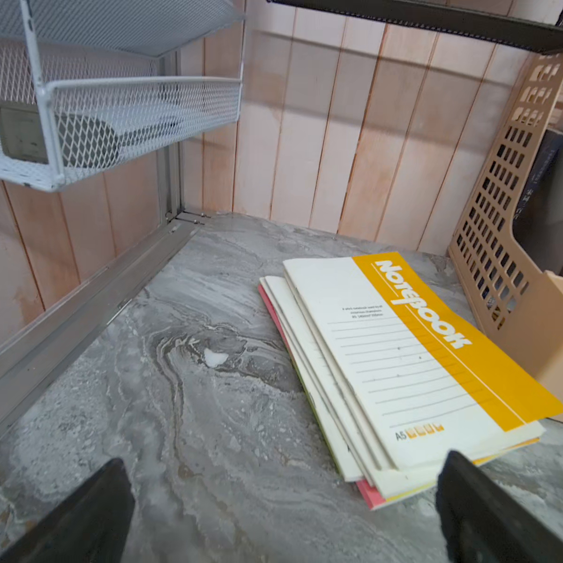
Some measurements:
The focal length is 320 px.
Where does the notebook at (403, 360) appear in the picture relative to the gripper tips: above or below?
above

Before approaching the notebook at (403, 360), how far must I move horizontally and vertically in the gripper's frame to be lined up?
right 0.088 m, then down 0.063 m

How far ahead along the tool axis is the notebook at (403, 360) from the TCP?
around 0.124 m

